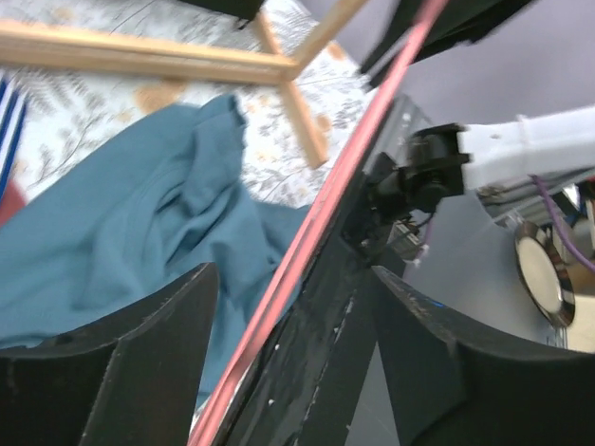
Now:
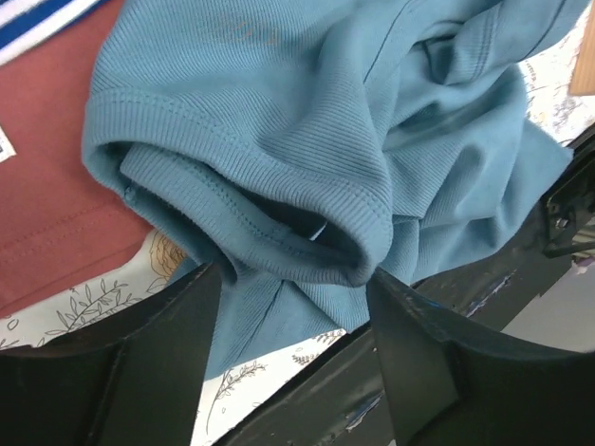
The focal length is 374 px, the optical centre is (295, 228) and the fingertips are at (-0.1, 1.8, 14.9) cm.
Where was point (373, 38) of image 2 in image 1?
[117, 228]
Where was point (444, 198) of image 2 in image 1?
[228, 276]
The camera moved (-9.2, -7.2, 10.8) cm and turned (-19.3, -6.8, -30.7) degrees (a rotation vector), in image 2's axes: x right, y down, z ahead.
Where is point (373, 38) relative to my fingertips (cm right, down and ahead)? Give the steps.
Match in image 1: (117, 228)
Lens distortion: small
Corrected for the turn = (117, 228) rotated by (19.3, 6.8, 30.7) degrees = (213, 19)
Shift in x = 213 − 373 = -160 px
Pixels from centre = 213 − 295 = -82 px
Depth = (focal length × move right − pixels from centre × move ahead) ÷ shift = (374 × (-9.2) − (-82) × 10.8) ÷ (-160) = (-3440.8 − (-885.6)) ÷ (-160) = -2555.2 ÷ (-160) = 16.0 cm
Right of the camera = (x − centre x) × depth ÷ focal length = (373 − 295) × 16.0 ÷ 374 = 3.3 cm
Down from the camera = (y − centre y) × depth ÷ focal length = (38 − 228) × 16.0 ÷ 374 = -8.1 cm
From the fingertips = (right, down, depth) − fingertips = (3.3, -8.1, 16.0) − (-0.1, 1.8, 14.9) = (3.4, -9.9, 1.1) cm
Between the fingers? no
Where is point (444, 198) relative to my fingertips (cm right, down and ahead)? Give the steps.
Match in image 1: (228, 276)
Lens distortion: small
Corrected for the turn = (228, 276) rotated by (19.3, 6.8, 30.7) degrees = (289, 125)
Shift in x = 289 − 444 = -155 px
Pixels from centre = 289 − 295 = -6 px
Depth = (focal length × move right − pixels from centre × move ahead) ÷ shift = (374 × (-9.2) − (-6) × 10.8) ÷ (-155) = (-3440.8 − (-64.8)) ÷ (-155) = -3376 ÷ (-155) = 21.8 cm
Right of the camera = (x − centre x) × depth ÷ focal length = (444 − 295) × 21.8 ÷ 374 = 8.7 cm
Down from the camera = (y − centre y) × depth ÷ focal length = (198 − 228) × 21.8 ÷ 374 = -1.7 cm
From the fingertips = (right, down, depth) − fingertips = (8.7, -1.7, 21.8) − (-0.1, 1.8, 14.9) = (8.8, -3.5, 6.9) cm
Between the fingers? no
